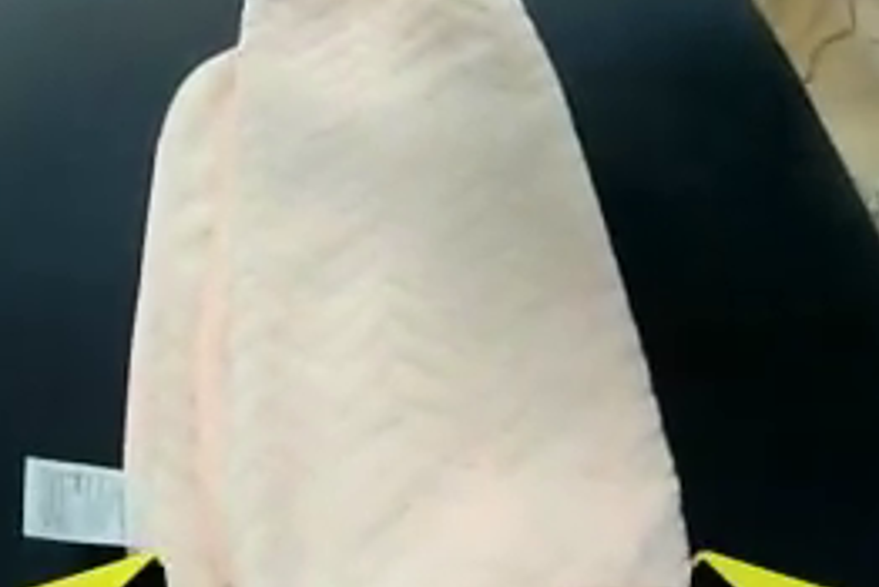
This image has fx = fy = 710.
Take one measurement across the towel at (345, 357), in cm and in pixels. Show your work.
Physical size ≈ 20.4 cm
Edge pixels: (129, 423), (617, 275)
Apparent size = sqrt((617 - 129)^2 + (423 - 275)^2) = 510 px
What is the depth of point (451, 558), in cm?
21.2
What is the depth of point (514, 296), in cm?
26.6
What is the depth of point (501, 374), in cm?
24.8
